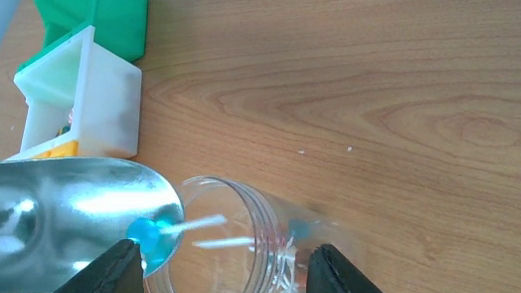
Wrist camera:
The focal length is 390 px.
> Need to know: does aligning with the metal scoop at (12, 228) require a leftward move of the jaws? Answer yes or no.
Yes
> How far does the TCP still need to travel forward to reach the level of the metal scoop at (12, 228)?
2.6 in
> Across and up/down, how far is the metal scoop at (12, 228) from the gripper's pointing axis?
3.9 in to the left, then 1.8 in down
